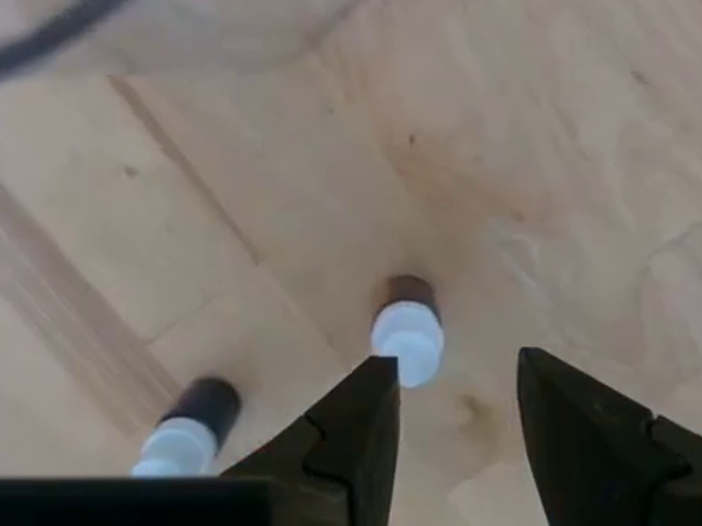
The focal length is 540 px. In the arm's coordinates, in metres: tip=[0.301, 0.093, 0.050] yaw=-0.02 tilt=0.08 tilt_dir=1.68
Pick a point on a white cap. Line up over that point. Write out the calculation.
White cap: at (407, 329)
Where the gripper would land: (443, 286)
Error right in the image ~ -0.011 m
Error up in the image ~ -0.004 m
Image right, in the arm's axes = (cos(yaw), sin(yaw)) = (cos(-0.02), sin(-0.02)) = (1.000, -0.020)
Image up, in the arm's axes = (-sin(yaw), cos(yaw)) = (0.020, 1.000)
Move = error right * image right + error up * image up = -0.011 * (1.000, -0.020) + (-0.004) * (0.020, 1.000) = (-0.011, -0.004) m
Goal = tip + move = (0.301, 0.093) + (-0.011, -0.004) = (0.290, 0.089) m
Distance to move = sqrt((-0.011)**2 + (-0.004)**2) = 0.012 m
Lined up to begin with (within 0.02 m)? 0.012 < 0.02, so yes
